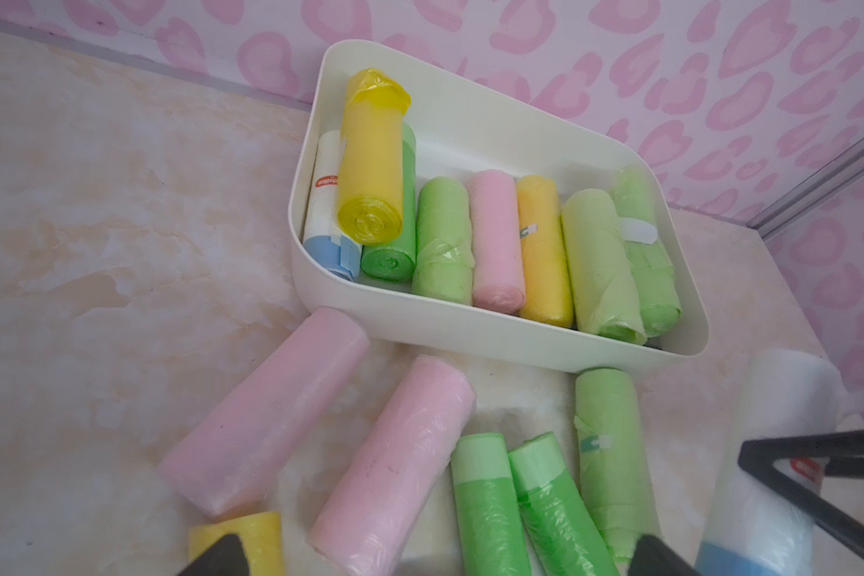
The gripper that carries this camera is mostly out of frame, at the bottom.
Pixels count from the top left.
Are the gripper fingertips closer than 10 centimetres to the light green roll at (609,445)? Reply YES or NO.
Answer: NO
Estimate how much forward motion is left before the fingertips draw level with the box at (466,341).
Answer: Approximately 202 millimetres.
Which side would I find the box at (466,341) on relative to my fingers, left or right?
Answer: Right, that's it.
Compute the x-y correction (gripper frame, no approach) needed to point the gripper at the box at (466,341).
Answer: The in-plane displacement from the gripper axis to the box at (466,341) amounts to 22 millimetres to the right and 53 millimetres down.
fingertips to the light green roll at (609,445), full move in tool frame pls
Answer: Move 131 millimetres to the right, 120 millimetres down and 169 millimetres forward.
